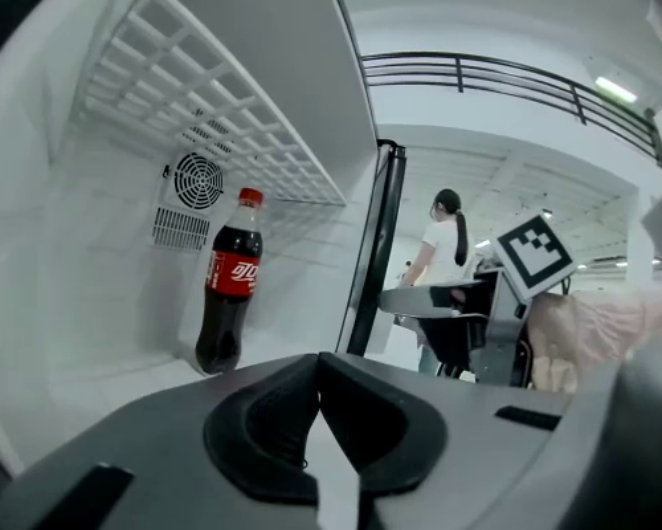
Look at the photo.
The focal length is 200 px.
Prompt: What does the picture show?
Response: A gripper faces a bottle of cola inside an open white fridge-like compartment, with a person standing in the bright room beyond.

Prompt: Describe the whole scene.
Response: A dark gripper is in front of an open white fridge-like compartment holding a cola bottle with a red cap and red label, below a white grid shelf. A round vent is on the compartment's back wall. To the right, a person with a dark ponytail stands in a bright white room with a black railing above, near a tilted block with a black-and-white square marker.

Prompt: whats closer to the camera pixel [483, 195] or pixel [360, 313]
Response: Pixel [360, 313]

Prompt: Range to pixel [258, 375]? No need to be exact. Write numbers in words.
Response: Seventy-nine millimetres

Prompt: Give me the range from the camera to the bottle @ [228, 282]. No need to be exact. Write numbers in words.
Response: Two hundred twelve millimetres

